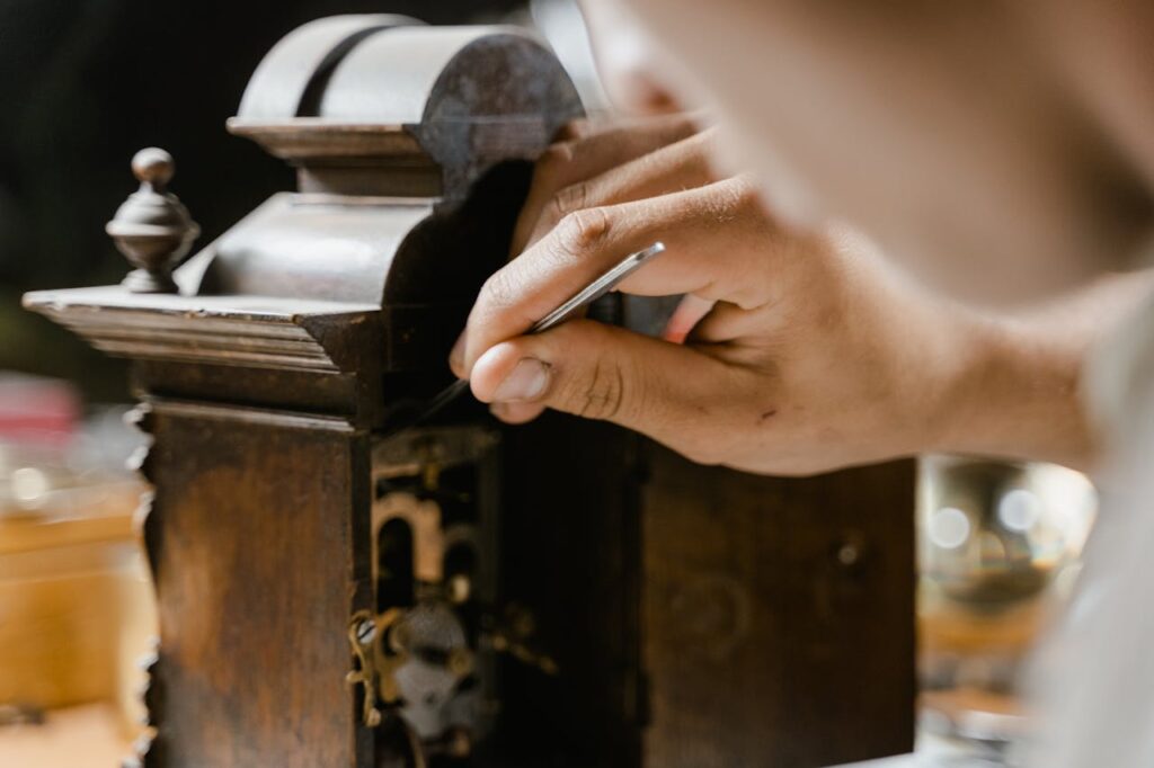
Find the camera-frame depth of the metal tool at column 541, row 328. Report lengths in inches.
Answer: About 21.8 inches.
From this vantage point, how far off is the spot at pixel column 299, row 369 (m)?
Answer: About 0.571 meters.
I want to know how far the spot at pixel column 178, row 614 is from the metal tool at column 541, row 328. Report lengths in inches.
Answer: About 5.7 inches.
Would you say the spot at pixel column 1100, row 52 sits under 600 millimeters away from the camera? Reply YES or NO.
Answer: YES.
